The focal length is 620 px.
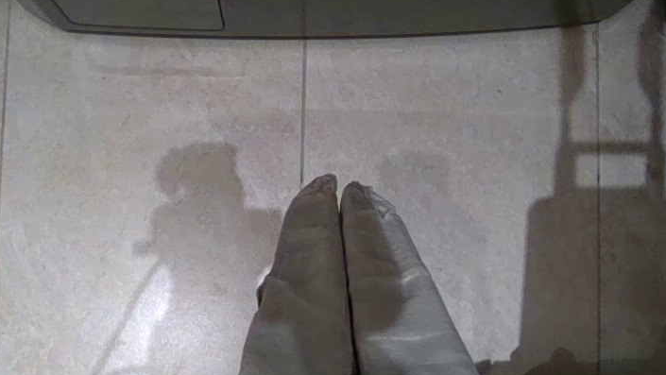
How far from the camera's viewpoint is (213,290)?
26.10 inches

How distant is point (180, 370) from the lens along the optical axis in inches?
25.54

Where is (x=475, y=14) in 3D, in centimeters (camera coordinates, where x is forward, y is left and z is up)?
(66.6, -14.3, 17.5)

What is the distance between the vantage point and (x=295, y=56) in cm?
70.7

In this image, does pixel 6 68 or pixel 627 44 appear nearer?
pixel 6 68

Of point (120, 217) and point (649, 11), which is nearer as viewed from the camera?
point (120, 217)

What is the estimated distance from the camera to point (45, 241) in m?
0.653

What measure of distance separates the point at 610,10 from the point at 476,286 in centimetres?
32.0

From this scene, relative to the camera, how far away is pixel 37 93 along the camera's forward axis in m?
0.673

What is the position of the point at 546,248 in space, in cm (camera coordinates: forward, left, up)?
(69.9, -23.2, -6.8)

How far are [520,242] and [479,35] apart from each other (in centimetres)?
23.5

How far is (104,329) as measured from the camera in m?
0.647

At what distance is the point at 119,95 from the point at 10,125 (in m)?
0.124

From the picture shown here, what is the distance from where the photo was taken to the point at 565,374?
0.680 m

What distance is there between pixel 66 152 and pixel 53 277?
0.138 m

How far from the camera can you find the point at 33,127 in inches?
26.27

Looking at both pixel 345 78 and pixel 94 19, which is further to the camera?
pixel 345 78

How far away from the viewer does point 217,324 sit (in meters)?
0.659

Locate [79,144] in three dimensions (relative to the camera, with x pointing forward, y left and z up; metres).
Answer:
(0.670, 0.280, 0.048)

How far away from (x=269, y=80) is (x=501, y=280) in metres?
0.336

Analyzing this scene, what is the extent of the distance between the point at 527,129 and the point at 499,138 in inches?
1.31
